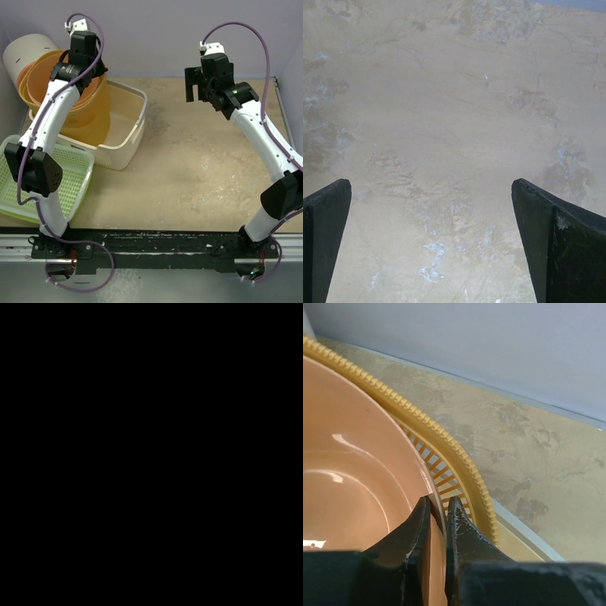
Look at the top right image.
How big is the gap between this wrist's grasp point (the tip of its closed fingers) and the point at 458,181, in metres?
0.276

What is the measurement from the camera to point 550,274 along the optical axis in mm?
106

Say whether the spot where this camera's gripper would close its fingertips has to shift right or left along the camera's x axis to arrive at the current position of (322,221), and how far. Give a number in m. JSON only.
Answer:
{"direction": "left", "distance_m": 0.040}

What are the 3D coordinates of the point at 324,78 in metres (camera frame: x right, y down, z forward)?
(-0.199, -0.112, 0.402)

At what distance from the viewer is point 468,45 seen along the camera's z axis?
448mm

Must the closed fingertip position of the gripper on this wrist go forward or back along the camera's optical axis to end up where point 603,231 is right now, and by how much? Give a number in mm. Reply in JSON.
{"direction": "back", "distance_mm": 68}

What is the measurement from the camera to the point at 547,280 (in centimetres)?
10.9

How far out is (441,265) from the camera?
40.6cm

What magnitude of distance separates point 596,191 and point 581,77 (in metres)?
0.193

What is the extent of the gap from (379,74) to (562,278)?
0.393 metres

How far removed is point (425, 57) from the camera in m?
0.434

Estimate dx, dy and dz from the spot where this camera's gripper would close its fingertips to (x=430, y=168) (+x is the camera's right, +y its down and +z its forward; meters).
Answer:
(-0.025, 0.008, 0.269)

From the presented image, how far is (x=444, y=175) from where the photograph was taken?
1.378 feet

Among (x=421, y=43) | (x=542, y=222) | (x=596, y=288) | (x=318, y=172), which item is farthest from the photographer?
(x=421, y=43)

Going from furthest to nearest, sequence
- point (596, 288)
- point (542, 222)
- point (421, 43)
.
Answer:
point (421, 43), point (542, 222), point (596, 288)

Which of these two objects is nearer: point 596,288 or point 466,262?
point 596,288

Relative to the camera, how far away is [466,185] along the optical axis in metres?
0.425

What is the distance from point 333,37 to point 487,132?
28.3 cm

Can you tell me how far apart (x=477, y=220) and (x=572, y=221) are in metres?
0.341

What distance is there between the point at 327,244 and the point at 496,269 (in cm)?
36.0

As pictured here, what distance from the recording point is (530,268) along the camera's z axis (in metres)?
0.128

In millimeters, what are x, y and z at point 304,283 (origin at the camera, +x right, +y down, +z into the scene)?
(-52, 46, 90)

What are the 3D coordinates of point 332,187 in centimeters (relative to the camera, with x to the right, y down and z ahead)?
(-5.7, 1.7, 12.2)

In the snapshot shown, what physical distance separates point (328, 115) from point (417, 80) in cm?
14.6

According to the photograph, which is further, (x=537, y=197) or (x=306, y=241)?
(x=537, y=197)

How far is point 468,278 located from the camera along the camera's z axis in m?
0.411
